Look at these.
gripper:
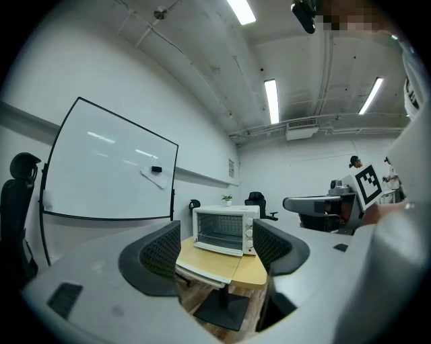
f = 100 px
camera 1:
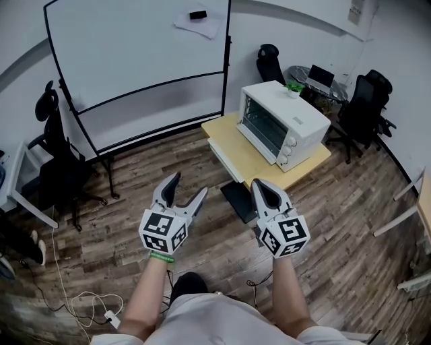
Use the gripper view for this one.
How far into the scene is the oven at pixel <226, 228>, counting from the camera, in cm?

77 cm

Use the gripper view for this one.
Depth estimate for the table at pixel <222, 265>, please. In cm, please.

39 cm

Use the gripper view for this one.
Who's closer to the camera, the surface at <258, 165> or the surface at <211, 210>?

The surface at <211, 210>

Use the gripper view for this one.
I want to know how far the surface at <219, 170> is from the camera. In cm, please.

245 cm

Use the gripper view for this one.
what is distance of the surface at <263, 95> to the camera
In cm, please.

189 cm

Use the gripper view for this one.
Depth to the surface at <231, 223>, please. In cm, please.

76 cm

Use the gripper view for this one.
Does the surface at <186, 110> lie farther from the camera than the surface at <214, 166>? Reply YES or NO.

NO

